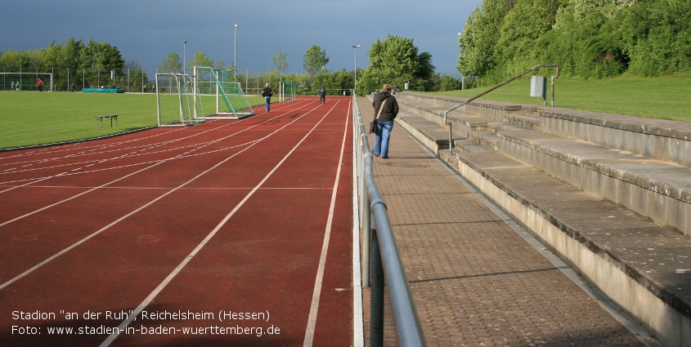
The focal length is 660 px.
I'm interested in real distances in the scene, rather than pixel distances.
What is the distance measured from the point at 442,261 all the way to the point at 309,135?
725 inches

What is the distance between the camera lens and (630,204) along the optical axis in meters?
7.07

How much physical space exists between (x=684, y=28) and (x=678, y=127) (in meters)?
25.1

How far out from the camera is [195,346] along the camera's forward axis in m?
5.24

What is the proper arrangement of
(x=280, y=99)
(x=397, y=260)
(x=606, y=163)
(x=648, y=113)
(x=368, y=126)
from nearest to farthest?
(x=397, y=260)
(x=606, y=163)
(x=648, y=113)
(x=368, y=126)
(x=280, y=99)

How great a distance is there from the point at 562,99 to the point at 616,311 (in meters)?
17.4

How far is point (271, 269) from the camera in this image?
7426 millimetres

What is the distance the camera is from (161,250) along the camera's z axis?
8.29m

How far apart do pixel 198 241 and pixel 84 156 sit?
10.9 meters

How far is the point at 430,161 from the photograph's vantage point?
16.0 m

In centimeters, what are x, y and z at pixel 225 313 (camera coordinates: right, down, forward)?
(-109, 127, 600)

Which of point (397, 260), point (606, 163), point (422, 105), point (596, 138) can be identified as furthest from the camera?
point (422, 105)

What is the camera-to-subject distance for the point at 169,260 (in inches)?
309

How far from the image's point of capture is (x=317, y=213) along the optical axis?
10602 millimetres

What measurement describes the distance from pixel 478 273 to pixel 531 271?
1.79 feet

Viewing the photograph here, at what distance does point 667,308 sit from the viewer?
4418mm

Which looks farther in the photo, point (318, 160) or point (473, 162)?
point (318, 160)

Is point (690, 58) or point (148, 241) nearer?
point (148, 241)

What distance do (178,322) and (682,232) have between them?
4.53m

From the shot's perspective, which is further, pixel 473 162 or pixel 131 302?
pixel 473 162

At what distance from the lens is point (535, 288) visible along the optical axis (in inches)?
235

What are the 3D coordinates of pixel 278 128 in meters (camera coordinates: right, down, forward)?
(-2.91, -1.95, 28.73)

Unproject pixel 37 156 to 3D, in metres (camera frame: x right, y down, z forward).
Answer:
(-8.44, -0.47, 18.11)
